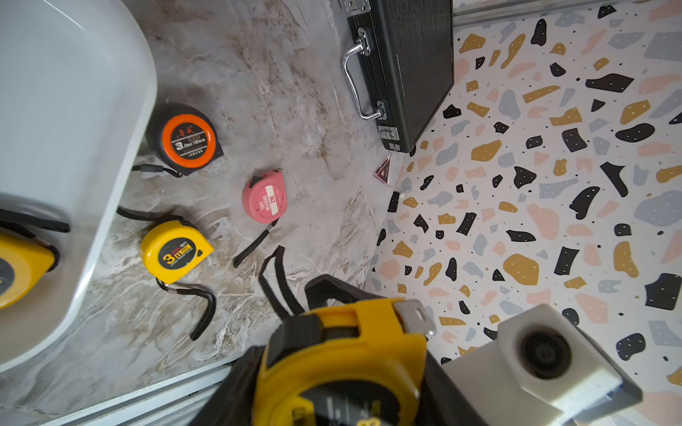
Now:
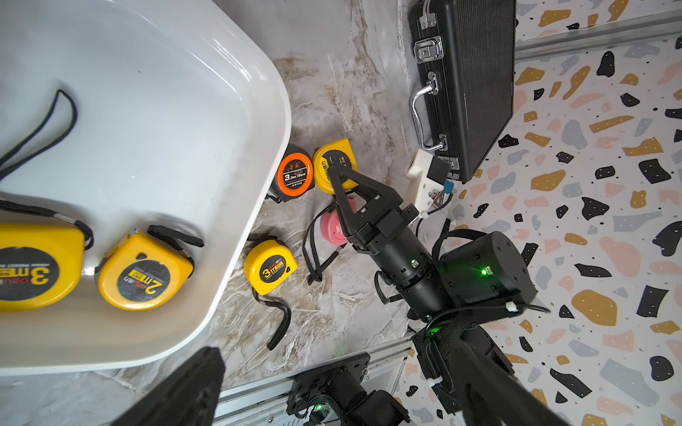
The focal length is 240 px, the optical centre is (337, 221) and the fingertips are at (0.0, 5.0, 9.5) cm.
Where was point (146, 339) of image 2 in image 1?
out of view
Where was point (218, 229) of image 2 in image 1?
[85, 209]
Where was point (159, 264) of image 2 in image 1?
out of view
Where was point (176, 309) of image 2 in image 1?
[32, 310]
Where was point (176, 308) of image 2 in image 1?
[32, 308]
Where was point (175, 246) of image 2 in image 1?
[24, 233]
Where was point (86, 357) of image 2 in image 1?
out of view
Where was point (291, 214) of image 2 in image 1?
[200, 190]
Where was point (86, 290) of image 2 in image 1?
out of view
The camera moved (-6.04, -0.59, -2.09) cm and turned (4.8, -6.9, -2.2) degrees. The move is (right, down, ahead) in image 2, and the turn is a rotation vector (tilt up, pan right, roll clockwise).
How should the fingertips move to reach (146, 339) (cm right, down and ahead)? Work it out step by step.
Match in image 1: out of view, so can't triangulate
Estimated depth ≈ 19.8 cm
Right of the camera ≈ -15.8 cm
Down from the camera ≈ 9.1 cm
Offset = (right, down, depth) − fingertips = (-15.8, 9.1, 19.8) − (0.0, 5.0, 9.5) = (-15.8, 4.1, 10.3) cm
Is that point where the fingertips would close? no
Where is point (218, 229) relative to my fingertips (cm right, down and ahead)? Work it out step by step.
Match in image 1: (85, 209)
Lens distortion: small
Without the rotation = (85, 209) rotated by (-4.8, 6.9, 2.2) degrees = (140, 221)
Shift in x = 140 − 218 = -78 px
Pixels from centre = 140 − 337 = -197 px
Depth = (focal length × move right − pixels from centre × move ahead) / shift = (240 × (-6.04) − (-197) × (-2.09)) / (-78) = (-1449.6 − 411.73) / (-78) = -1861.33 / (-78) = 23.9 cm
Right of the camera = (x − centre x) × depth / focal length = (218 − 337) × 23.9 / 240 = -11.9 cm
Down from the camera = (y − centre y) × depth / focal length = (229 − 221) × 23.9 / 240 = 0.8 cm
Offset = (right, down, depth) − fingertips = (-11.9, 0.8, 23.9) − (0.0, 5.0, 9.5) = (-11.9, -4.2, 14.4) cm
Is that point where the fingertips would close? no
